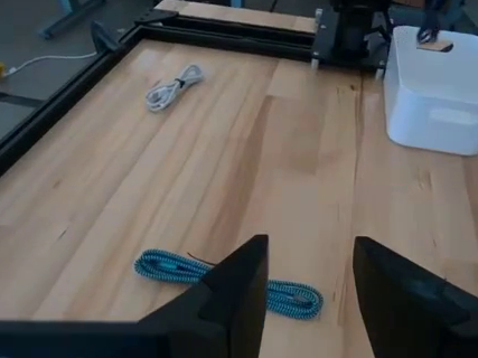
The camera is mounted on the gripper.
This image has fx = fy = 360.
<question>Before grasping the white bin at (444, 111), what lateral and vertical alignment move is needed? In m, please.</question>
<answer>Go 0.179 m to the right and 0.002 m up.</answer>
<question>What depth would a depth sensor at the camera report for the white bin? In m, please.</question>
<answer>The depth is 0.428 m.</answer>
